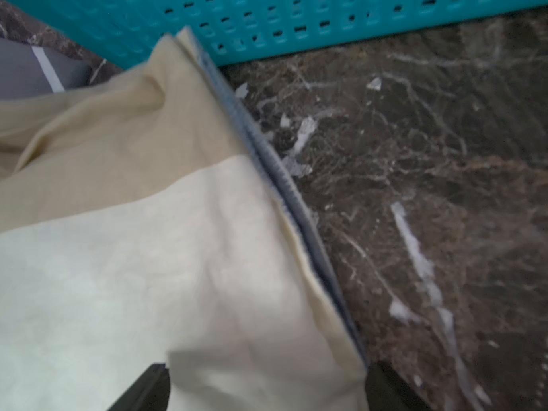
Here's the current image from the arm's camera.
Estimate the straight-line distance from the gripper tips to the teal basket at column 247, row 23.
It measures 5.7 in.

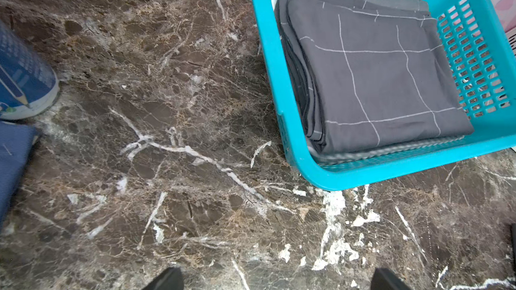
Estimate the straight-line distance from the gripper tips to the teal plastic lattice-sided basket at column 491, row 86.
It measures 14.5 in.

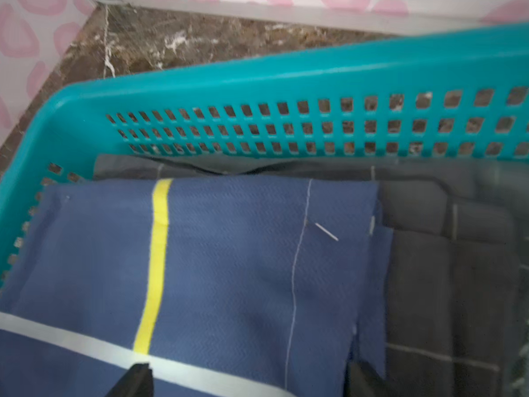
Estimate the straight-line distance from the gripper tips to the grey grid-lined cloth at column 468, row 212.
It measures 4.5 in.

